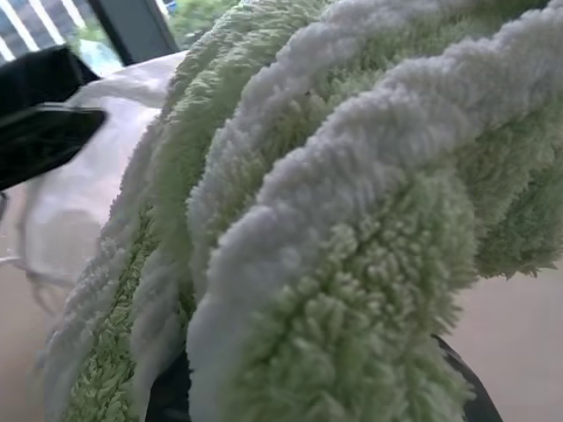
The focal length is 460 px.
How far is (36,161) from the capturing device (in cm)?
20.7

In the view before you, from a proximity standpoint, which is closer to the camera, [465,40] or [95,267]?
[465,40]

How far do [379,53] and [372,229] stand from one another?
0.086 feet

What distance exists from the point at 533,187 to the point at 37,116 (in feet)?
0.649

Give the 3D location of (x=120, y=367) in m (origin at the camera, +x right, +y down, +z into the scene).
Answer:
(-0.032, 0.031, 0.088)

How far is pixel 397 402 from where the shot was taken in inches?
2.20

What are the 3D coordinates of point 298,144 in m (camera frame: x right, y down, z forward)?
(0.002, -0.009, 0.063)

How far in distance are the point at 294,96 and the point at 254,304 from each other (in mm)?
28

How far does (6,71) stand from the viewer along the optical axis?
213 millimetres

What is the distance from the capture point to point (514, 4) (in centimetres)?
7.1

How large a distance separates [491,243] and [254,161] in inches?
1.55

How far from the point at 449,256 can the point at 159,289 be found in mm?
51

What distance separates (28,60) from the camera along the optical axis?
0.220m

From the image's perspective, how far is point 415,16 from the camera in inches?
2.74

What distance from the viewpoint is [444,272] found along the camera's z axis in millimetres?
58

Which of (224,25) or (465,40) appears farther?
(224,25)

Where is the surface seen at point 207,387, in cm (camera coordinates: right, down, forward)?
(-1.0, 2.3, 5.7)

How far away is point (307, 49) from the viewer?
66 millimetres

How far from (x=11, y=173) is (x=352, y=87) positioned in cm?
19.6

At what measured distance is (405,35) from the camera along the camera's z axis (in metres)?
0.068

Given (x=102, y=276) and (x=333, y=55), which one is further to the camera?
(x=102, y=276)
